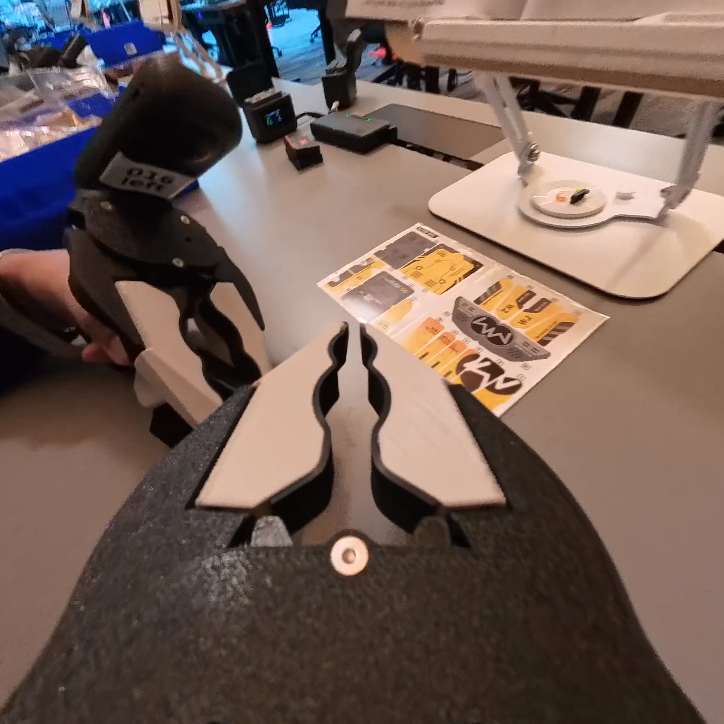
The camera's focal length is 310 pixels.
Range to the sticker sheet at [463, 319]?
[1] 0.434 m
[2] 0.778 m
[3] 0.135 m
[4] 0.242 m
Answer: 4
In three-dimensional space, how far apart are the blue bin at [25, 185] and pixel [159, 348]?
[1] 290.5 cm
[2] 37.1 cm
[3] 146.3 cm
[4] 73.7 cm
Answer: 2
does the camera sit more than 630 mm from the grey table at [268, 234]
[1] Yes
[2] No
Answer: 2
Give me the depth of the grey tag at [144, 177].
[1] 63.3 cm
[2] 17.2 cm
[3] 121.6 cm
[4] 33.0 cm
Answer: 2
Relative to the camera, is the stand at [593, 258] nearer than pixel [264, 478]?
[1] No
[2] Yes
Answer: 1
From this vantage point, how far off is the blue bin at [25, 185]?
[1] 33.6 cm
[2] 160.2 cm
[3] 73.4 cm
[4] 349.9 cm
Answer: 1
